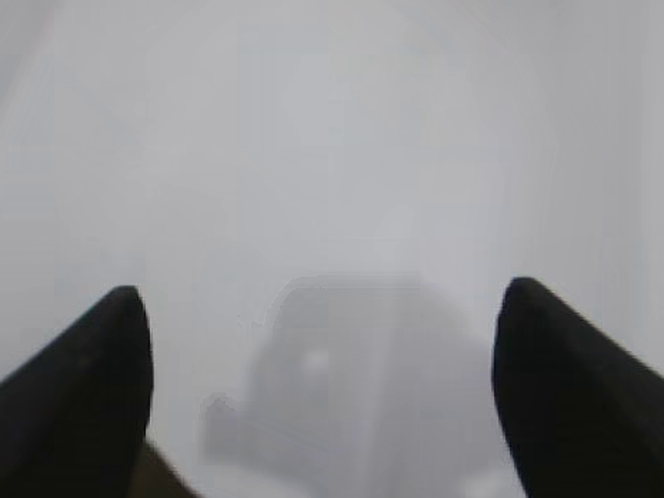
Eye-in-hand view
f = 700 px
What distance separates the surface at (176,363) from the camera? Roughly is fine. Write numbers in words. Answer: three hundred thirty-six millimetres
i need the depth for the surface at (387,179)
Roughly is fine. Write numbers in words. Answer: three hundred sixty-one millimetres
Tell me how far it is between the surface at (407,199) and the surface at (26,127). Roughly is fine. Write numbers in words. Answer: two hundred twenty millimetres
I'd like to know the distance between the surface at (427,179) and the surface at (387,179). Roughly is fine. Write numbers in words. Answer: twenty-one millimetres
